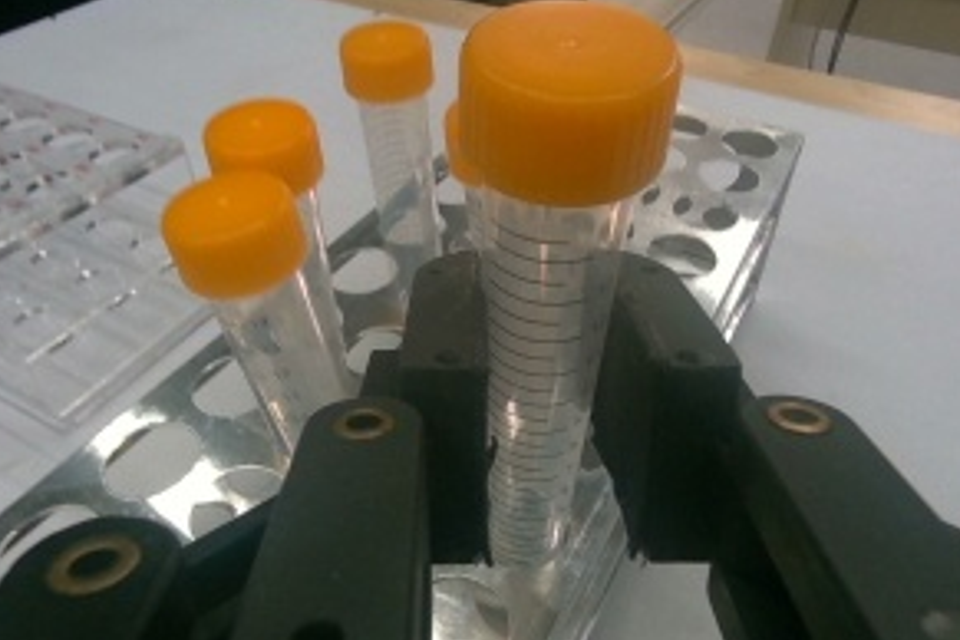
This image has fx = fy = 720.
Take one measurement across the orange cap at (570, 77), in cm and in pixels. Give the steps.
Physical size ≈ 2.0 cm
Edge pixels: (570, 1), (570, 206)
Apparent size = 206 - 1 = 205 px
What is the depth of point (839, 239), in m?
0.325
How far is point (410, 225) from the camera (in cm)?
19.3
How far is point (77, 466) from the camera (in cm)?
14.2
